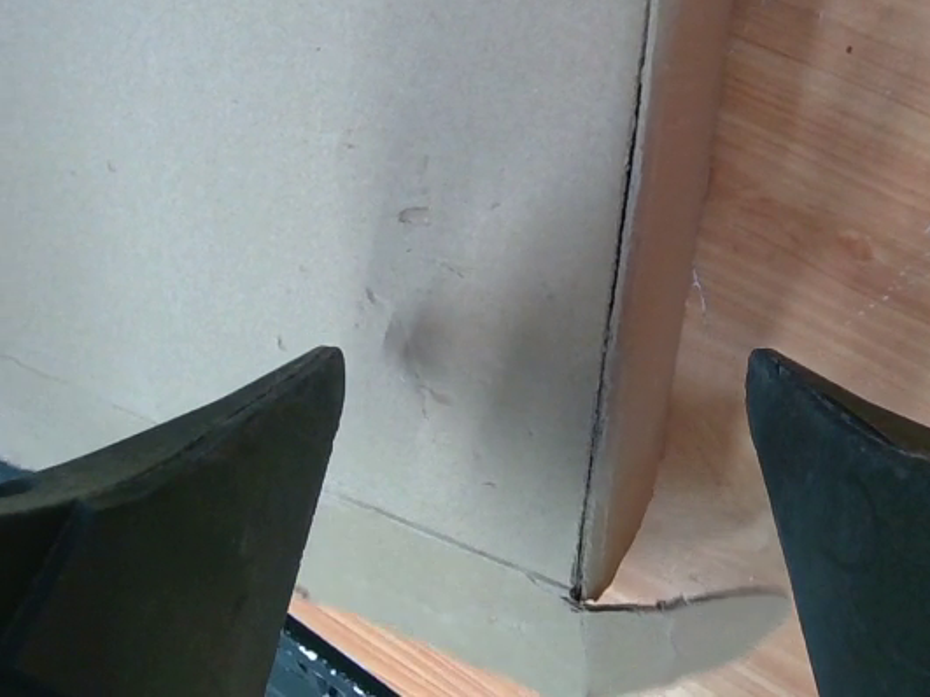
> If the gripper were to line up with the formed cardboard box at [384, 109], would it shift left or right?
left
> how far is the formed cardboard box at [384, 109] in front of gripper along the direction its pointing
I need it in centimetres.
~4 cm
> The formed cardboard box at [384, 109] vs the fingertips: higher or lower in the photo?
higher
